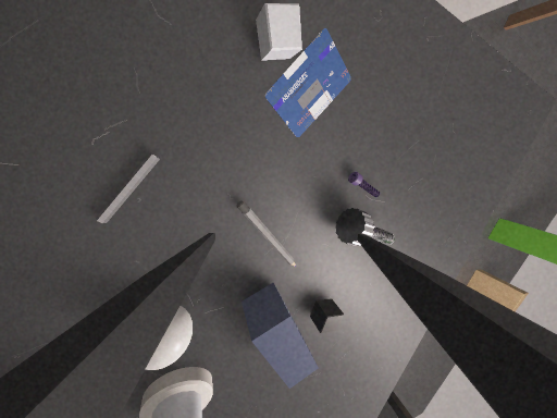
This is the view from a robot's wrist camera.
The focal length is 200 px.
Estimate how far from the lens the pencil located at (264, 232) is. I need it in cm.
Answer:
About 22.9 centimetres.
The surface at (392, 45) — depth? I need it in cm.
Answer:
Depth: 21.4 centimetres.
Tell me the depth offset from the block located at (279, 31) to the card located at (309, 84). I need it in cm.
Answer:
About 4.8 centimetres further away.
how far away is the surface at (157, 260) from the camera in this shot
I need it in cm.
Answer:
It's roughly 20.5 centimetres from the lens.
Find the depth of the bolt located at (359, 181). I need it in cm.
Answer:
That's 24.6 centimetres.
